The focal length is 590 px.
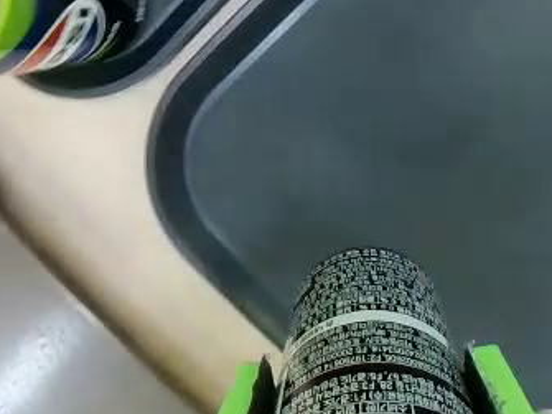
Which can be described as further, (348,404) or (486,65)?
(486,65)

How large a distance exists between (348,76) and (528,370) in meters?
0.170

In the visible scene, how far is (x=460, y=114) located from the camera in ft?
0.787

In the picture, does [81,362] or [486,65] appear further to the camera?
[81,362]

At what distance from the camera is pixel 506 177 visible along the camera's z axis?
0.245 metres

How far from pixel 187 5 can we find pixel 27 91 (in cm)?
9.0

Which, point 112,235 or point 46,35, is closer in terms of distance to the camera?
point 46,35

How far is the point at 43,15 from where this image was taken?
163 mm

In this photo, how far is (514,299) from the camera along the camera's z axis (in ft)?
0.857

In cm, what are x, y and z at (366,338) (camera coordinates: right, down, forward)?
(1.9, 2.9, 12.6)

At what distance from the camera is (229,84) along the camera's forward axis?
0.822ft

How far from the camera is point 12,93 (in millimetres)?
268

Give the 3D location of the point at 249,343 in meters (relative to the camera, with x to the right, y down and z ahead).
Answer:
(-0.014, 0.067, 0.289)

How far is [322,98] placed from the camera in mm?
247

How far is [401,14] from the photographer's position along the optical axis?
0.231 m

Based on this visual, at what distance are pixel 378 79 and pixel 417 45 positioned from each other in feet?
0.072

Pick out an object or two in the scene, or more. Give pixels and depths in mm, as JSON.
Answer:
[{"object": "upright black Pepsi can", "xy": [368, 342], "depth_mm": 124}]

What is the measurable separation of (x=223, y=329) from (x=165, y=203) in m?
0.069
